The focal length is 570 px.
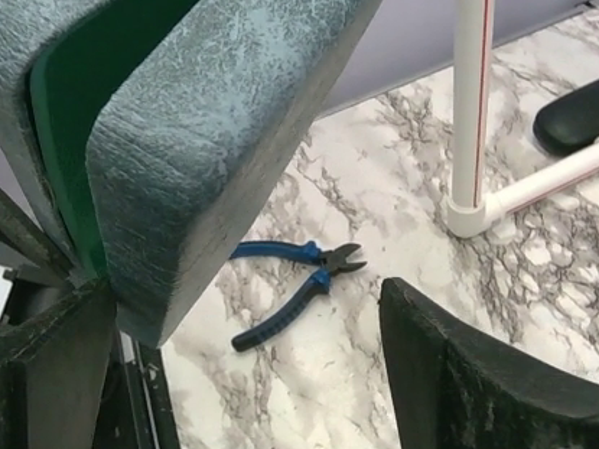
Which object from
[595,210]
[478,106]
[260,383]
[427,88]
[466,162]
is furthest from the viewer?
[427,88]

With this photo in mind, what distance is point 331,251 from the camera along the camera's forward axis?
0.554m

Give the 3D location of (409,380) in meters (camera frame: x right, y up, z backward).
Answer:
(0.022, -0.031, -0.114)

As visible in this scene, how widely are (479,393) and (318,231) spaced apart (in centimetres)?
51.7

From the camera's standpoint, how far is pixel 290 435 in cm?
46.4

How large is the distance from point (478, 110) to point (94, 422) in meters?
0.377

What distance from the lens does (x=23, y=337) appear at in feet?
0.327

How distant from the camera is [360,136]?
0.674 m

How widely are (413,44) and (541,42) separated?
15.7cm

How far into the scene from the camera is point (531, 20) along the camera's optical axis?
79.1cm

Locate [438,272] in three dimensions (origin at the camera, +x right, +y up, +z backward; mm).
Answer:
(129, -44, -534)

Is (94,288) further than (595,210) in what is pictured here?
No

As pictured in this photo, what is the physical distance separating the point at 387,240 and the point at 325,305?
0.093 meters

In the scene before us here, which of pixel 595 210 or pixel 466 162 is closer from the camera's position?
pixel 466 162

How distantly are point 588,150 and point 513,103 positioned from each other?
0.127 m

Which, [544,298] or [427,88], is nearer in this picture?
[544,298]

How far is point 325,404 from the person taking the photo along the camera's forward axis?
1.555 ft

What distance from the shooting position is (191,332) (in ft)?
1.788

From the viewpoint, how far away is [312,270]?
0.563 meters

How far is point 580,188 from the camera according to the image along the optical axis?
561 millimetres

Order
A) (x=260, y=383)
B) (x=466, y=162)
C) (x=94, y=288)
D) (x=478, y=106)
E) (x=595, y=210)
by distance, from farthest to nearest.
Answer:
(x=595, y=210) → (x=260, y=383) → (x=466, y=162) → (x=478, y=106) → (x=94, y=288)

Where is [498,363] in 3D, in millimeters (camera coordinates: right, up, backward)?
(31, -21, -88)

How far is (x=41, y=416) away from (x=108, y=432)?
44.6 centimetres
